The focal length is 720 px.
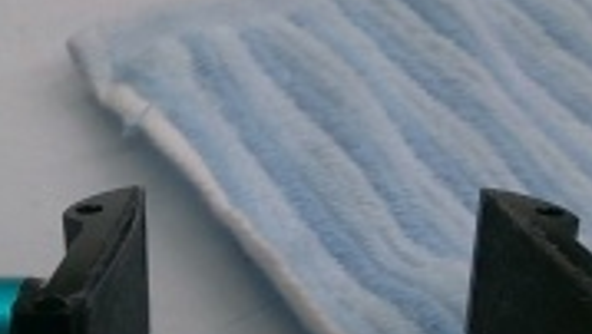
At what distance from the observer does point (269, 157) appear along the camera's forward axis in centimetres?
15.5

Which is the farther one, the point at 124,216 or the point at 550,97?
the point at 550,97

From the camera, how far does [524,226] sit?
0.091 metres

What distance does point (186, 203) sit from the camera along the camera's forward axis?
0.477 ft

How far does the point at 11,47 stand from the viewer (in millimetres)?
162

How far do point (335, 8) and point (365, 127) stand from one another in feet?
0.155

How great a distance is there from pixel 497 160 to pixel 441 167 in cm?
1.8

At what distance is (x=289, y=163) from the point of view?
6.11 inches

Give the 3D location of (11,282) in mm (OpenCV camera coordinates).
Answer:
(-32, 13, 77)

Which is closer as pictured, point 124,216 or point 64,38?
point 124,216

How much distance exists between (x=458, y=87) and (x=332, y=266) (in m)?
0.081

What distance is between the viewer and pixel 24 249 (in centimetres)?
12.8

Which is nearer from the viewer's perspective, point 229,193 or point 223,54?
point 229,193

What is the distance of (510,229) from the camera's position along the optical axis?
0.093 metres

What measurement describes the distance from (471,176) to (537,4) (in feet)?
0.286

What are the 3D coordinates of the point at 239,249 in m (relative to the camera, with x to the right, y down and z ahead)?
(-0.011, 0.016, 0.140)

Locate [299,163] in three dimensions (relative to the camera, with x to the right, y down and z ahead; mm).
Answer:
(0, -1, 156)

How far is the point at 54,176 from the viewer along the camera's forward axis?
0.464 feet

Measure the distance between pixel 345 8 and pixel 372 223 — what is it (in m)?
0.080

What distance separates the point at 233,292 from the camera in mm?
135

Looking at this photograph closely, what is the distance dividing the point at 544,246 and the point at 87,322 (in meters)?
0.053

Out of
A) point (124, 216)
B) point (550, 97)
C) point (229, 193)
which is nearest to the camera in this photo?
point (124, 216)

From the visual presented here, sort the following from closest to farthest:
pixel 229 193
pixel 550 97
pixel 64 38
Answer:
1. pixel 229 193
2. pixel 64 38
3. pixel 550 97
